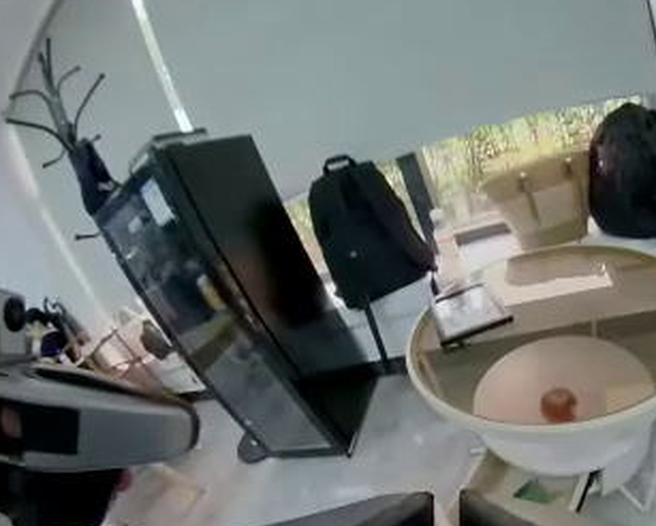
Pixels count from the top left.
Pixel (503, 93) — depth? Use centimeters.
The distance from the camera to pixel (503, 93) is 96.8 cm.
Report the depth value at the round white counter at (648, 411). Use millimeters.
In camera coordinates, the round white counter at (648, 411) has a depth of 256 mm.
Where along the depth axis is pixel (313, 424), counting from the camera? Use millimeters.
Pixel (313, 424) is at a depth of 1059 mm.
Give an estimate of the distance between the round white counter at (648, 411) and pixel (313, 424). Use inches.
As the crow flies, the round white counter at (648, 411) to pixel (313, 424) is 39.7 in.
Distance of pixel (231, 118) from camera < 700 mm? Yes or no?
no
